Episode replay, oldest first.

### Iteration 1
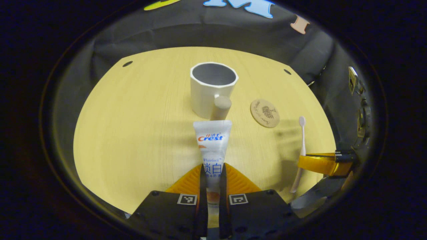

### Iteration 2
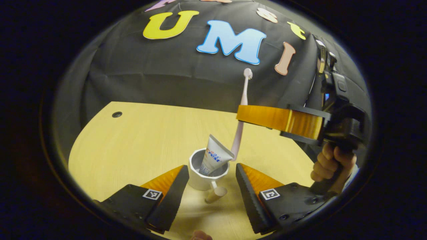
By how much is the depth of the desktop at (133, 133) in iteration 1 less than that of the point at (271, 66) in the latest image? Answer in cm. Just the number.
33.3
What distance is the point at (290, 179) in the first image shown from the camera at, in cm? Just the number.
16.4
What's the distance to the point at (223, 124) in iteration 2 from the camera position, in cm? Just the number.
53.3
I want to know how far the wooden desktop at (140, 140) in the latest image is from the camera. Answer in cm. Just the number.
29.7
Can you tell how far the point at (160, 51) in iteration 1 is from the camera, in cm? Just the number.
33.8
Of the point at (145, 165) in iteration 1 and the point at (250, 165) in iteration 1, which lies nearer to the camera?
point at (145, 165) in iteration 1
